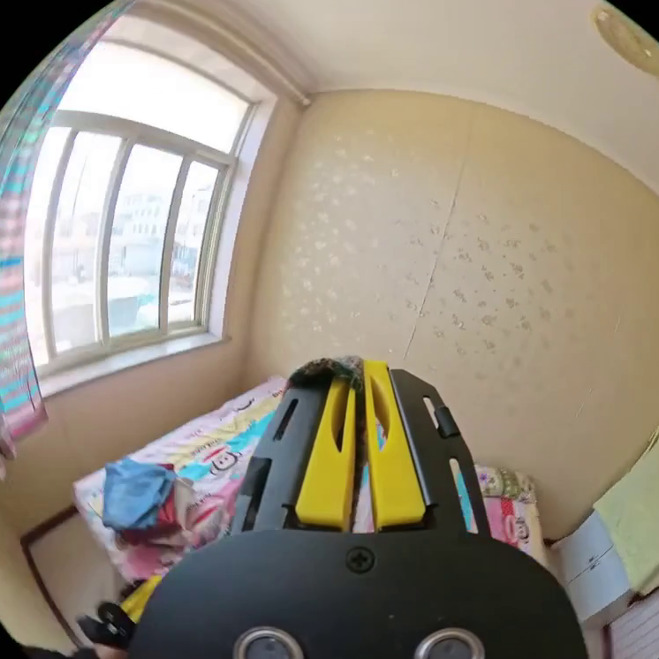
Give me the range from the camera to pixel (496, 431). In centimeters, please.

The depth is 136 cm.

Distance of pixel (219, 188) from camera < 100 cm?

No

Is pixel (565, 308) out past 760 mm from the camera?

Yes

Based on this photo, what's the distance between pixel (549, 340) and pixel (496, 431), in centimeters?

Just about 72 cm.

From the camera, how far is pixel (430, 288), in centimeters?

Looks like 149 cm.

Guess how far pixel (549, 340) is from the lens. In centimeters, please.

The depth is 116 cm.

